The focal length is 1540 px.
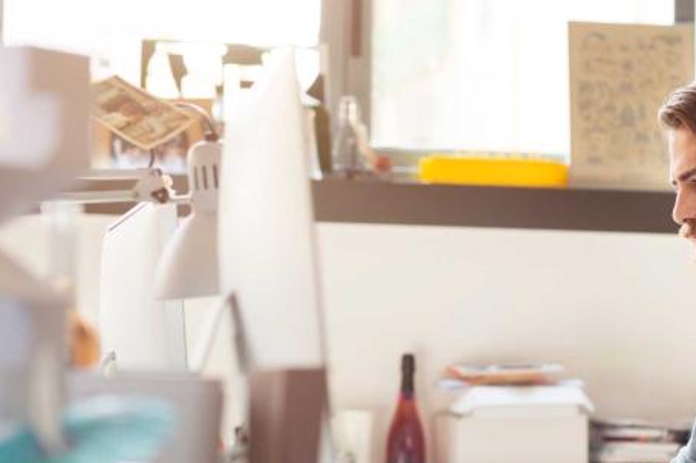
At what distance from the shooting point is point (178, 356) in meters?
1.83

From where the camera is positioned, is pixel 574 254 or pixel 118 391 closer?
pixel 118 391

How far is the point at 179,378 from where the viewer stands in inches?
38.0

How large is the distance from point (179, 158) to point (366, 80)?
1.67 ft

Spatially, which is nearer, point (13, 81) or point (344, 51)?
point (13, 81)

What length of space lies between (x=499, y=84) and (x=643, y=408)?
840 millimetres

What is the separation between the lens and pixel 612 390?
344 centimetres

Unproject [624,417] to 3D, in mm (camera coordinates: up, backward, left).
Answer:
(-415, -3381, -614)

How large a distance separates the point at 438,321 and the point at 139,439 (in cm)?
257

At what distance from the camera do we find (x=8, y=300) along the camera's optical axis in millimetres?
902

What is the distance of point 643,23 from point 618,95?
8.6 inches

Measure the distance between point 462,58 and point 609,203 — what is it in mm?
513

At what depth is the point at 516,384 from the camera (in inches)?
126

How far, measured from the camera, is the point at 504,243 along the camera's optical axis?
3426 millimetres

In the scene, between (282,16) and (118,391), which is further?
(282,16)

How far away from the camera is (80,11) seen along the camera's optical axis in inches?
138

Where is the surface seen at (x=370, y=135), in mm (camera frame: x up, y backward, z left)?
(226, -3609, -54)

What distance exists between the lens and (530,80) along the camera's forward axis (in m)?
3.65

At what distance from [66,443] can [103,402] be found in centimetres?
6

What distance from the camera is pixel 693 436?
7.92ft

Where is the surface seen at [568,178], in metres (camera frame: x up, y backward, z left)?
(0.12, -3.52, -0.51)
